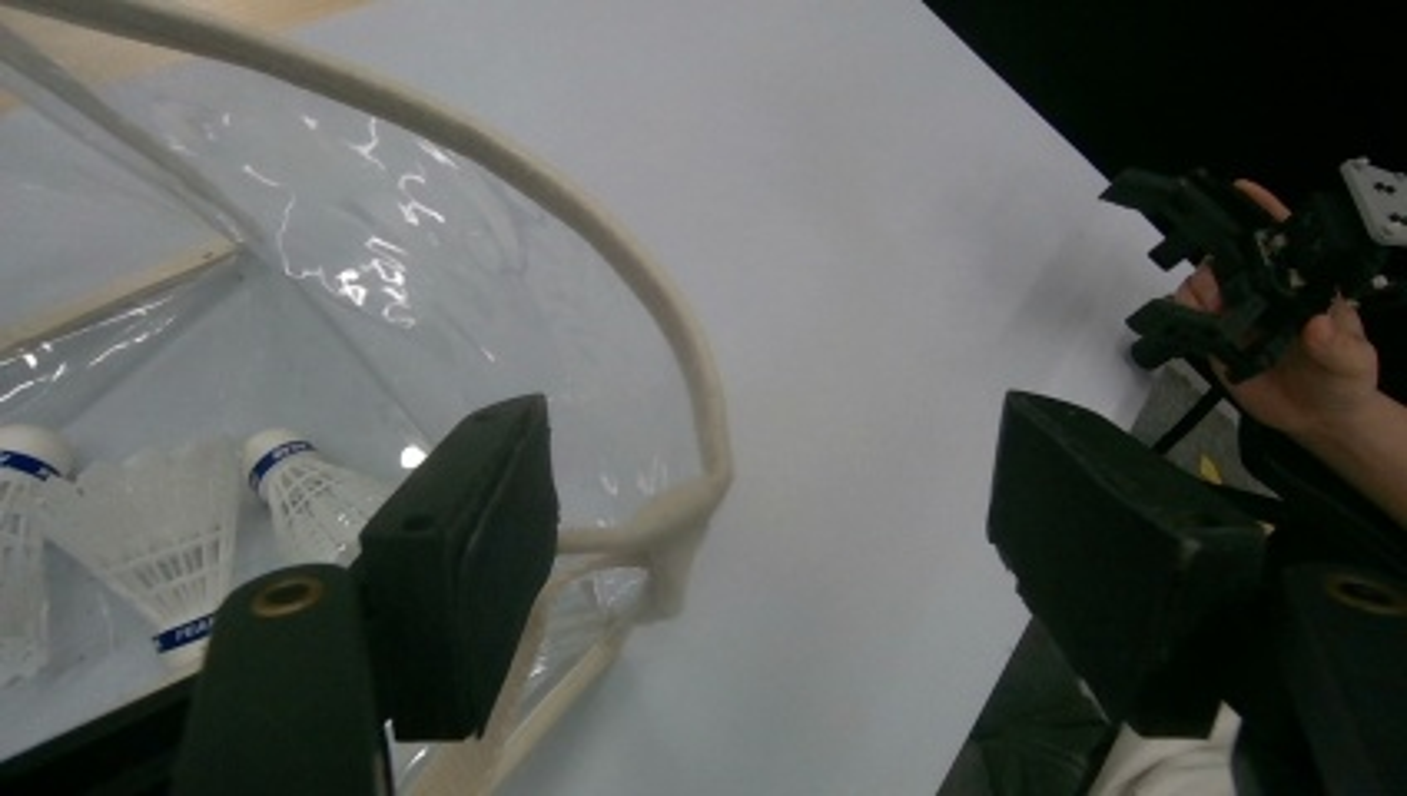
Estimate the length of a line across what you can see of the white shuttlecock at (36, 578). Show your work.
Real span ≈ 8.0 cm
Endpoints: (36, 429), (36, 671)
Apparent span = 671 − 429 = 242 px
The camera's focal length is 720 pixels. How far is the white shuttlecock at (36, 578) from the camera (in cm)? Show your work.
Depth = focal length × real span ÷ apparent span = 720 × 8.0 ÷ 242 = 23.8 cm
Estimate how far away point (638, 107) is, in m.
0.436
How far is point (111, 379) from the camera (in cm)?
27.6
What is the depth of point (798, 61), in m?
0.510
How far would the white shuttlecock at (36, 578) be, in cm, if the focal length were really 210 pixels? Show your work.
Depth = focal length × real span ÷ apparent span = 210 × 8.0 ÷ 242 = 6.9 cm
